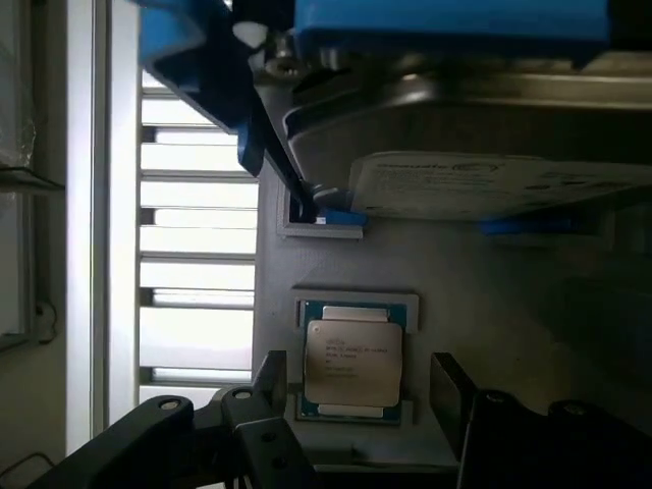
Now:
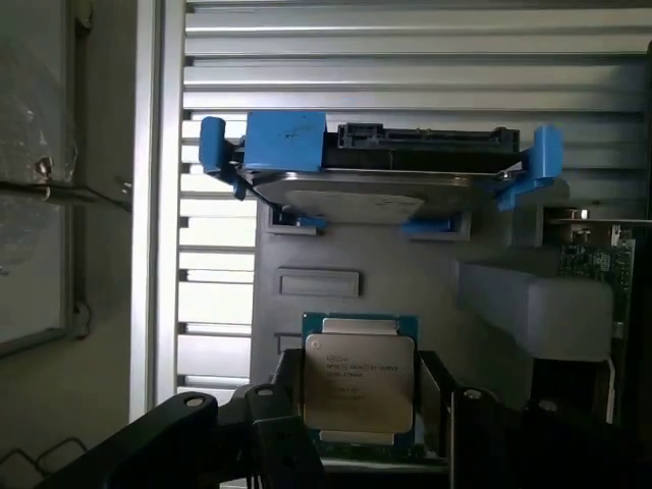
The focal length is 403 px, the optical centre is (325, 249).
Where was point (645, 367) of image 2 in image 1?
out of view
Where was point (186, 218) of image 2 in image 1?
[151, 210]
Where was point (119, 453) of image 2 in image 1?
on the gripper
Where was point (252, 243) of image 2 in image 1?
[251, 250]
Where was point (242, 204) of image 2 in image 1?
[236, 189]
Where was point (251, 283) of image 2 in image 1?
[249, 308]
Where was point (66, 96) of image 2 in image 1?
[21, 67]
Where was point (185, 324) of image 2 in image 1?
[151, 369]
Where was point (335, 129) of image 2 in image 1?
hidden
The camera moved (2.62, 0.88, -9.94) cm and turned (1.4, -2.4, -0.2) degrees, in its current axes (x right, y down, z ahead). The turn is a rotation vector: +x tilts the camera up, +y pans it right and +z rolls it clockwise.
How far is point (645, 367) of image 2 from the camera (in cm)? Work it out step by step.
Match in image 1: out of view, so can't triangulate
Depth ≈ 26.3 cm
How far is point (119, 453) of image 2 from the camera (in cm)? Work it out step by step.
Match in image 1: it moves with the camera, so can't triangulate
Depth ≈ 7.4 cm
